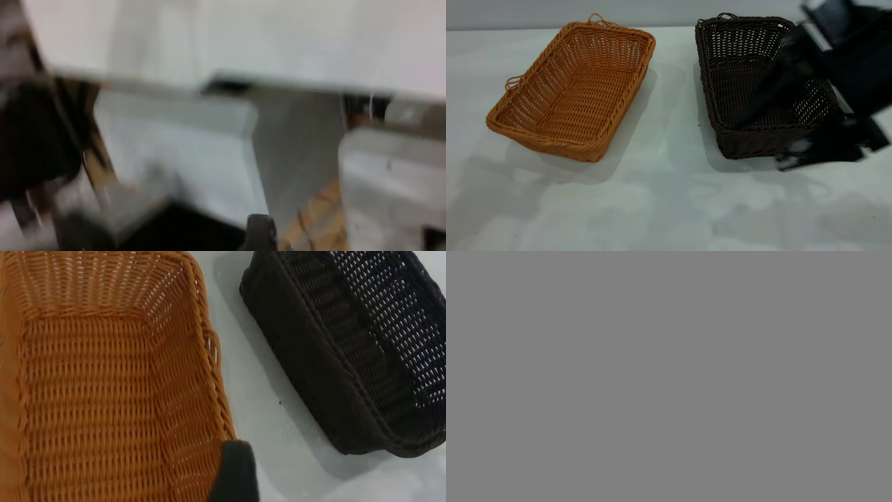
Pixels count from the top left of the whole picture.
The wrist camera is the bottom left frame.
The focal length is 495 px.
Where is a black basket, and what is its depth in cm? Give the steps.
Pixel: (349, 325)
Edge pixels: (281, 364), (430, 275)
Size in pixels = sqrt((430 - 281)**2 + (364 - 275)**2) = 174 px
Real size ~ 19.7 cm
Depth = focal length * real size / size in pixels = 495 * 19.7 / 174 = 56.0 cm
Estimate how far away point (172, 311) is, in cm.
49.4
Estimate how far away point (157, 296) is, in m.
0.51
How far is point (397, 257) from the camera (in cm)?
58.5
